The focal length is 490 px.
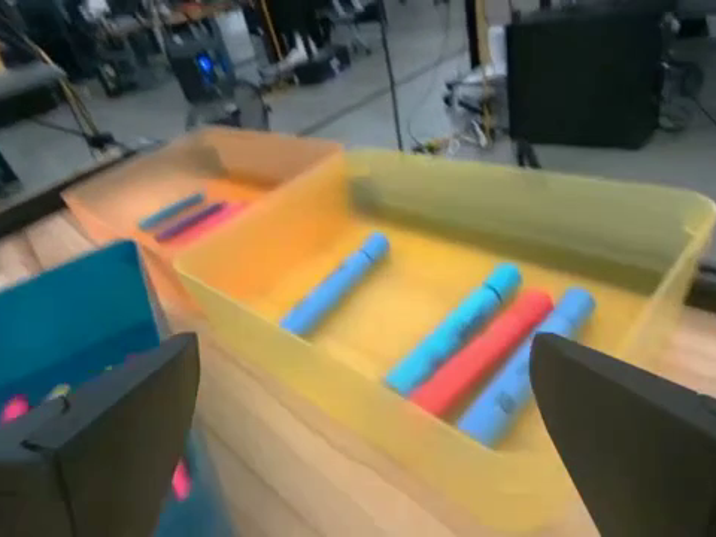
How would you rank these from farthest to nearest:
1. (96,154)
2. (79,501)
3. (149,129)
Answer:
(149,129) → (96,154) → (79,501)

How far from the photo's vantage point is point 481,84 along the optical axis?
2.919m

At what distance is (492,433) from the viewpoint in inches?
8.89

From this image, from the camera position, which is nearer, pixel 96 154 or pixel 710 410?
pixel 710 410

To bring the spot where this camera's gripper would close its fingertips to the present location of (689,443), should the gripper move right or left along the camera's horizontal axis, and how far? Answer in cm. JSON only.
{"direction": "right", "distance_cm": 4.4}

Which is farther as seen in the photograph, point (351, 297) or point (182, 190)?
point (182, 190)

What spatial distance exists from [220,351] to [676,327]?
10.63 inches

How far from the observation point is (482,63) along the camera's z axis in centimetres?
315.8

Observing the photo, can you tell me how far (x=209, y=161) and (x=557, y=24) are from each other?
2.011 m

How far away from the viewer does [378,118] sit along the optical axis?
333.6cm

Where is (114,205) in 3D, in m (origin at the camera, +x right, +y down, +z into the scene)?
(-0.288, -0.075, 0.548)

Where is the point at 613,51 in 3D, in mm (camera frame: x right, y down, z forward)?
(1028, -876, 2021)

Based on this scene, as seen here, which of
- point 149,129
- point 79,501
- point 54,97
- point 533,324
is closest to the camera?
point 79,501

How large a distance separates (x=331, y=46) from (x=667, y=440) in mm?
5060

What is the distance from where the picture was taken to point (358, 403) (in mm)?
230

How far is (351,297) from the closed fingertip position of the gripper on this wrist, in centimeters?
23.7

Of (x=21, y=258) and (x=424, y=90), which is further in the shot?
(x=424, y=90)

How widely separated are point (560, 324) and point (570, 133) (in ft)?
7.607

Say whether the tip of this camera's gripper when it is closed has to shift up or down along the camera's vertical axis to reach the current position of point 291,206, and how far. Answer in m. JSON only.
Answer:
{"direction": "up", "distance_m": 0.067}

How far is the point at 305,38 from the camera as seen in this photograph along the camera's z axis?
466.5 centimetres

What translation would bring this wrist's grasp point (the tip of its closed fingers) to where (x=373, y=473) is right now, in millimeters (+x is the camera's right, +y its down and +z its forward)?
(5, 78, 120)

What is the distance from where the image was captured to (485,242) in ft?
1.158

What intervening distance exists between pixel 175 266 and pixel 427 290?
0.170 m

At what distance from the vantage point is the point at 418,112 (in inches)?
126.26

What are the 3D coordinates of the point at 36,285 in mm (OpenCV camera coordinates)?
(-234, 12, 333)

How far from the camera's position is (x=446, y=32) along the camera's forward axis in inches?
189.22

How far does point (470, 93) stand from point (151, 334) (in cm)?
296.7
